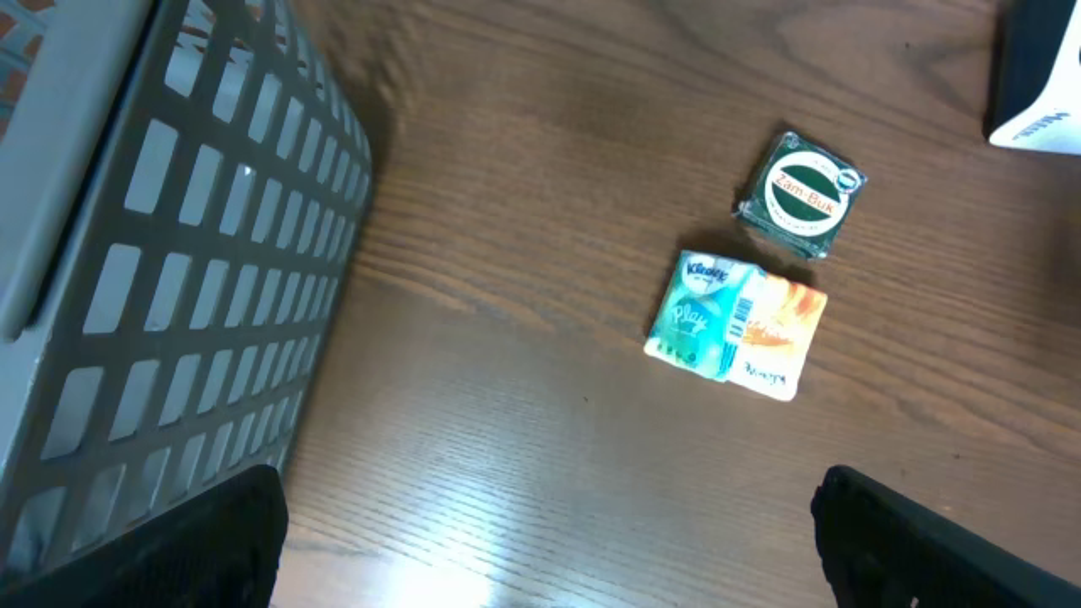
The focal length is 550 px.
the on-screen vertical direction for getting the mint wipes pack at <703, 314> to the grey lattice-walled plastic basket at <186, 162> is up
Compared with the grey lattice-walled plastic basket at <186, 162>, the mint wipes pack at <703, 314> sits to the right in the photo.
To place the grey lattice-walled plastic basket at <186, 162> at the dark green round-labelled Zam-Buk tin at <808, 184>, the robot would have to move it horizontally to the right in the image.
